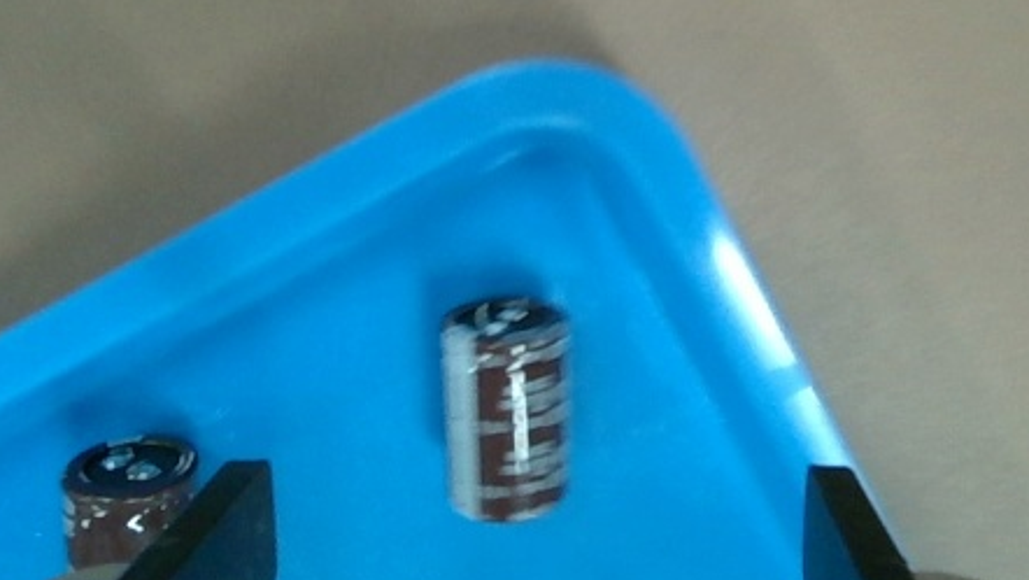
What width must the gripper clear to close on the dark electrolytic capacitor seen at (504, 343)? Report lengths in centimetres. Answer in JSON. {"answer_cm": 2.7}
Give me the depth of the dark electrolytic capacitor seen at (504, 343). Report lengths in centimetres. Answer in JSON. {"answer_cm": 20.2}
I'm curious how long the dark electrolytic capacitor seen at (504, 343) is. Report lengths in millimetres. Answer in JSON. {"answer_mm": 51}
